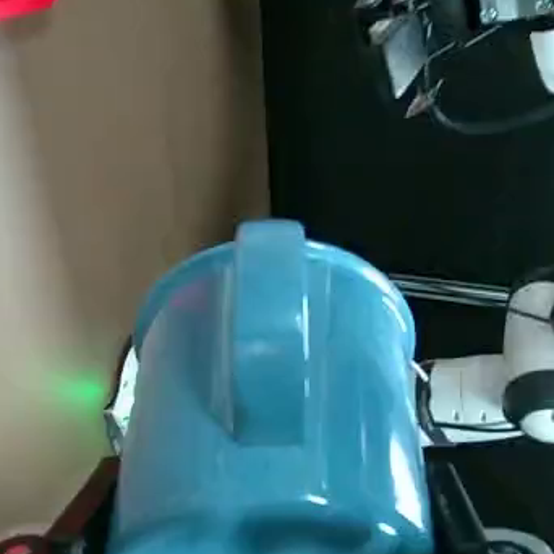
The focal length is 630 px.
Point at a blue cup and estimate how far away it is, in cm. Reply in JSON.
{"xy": [269, 533], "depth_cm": 10.8}
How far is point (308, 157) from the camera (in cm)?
148.9
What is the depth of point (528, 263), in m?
1.463
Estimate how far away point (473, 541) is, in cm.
10.8
